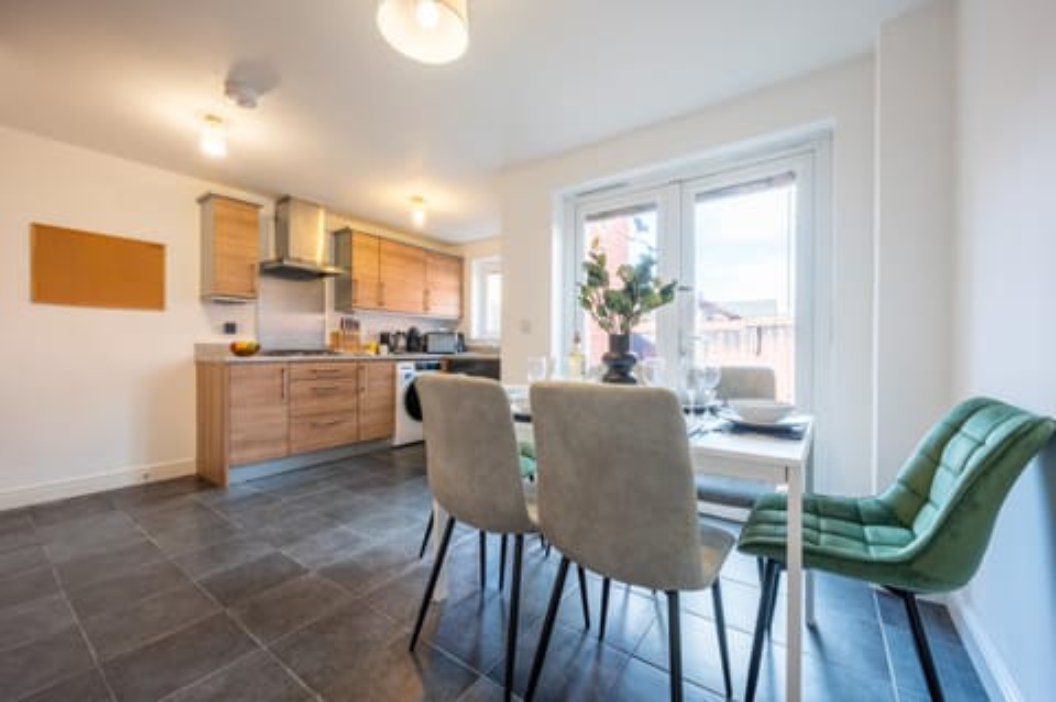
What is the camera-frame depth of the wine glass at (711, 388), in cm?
141.8
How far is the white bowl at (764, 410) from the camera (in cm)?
128.4
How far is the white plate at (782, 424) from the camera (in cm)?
132.7
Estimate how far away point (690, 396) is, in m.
1.445
